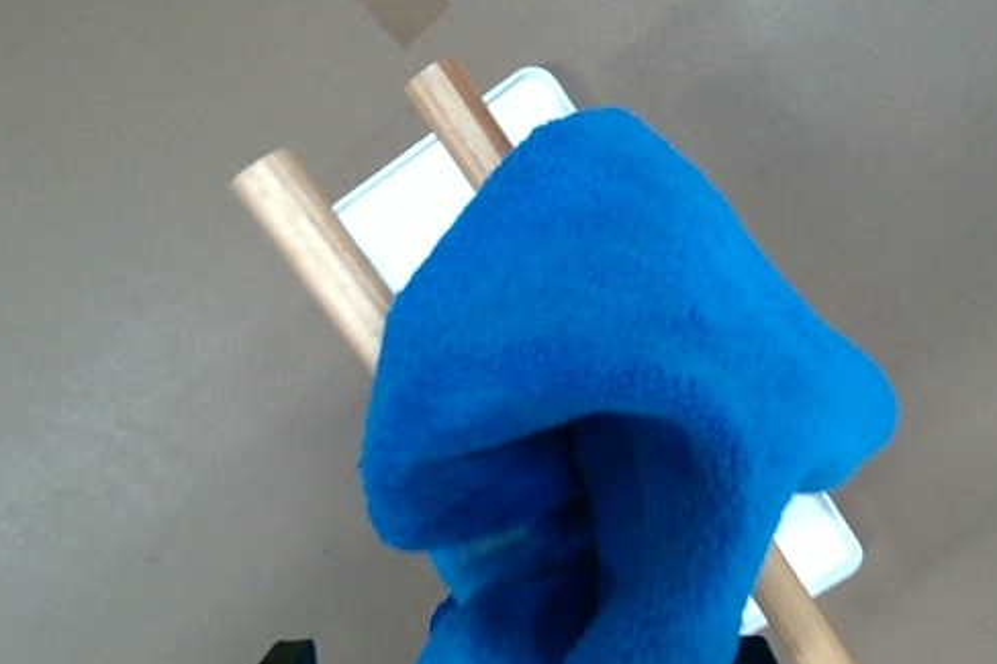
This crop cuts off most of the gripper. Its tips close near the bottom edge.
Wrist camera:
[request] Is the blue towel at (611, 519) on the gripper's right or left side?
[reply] right
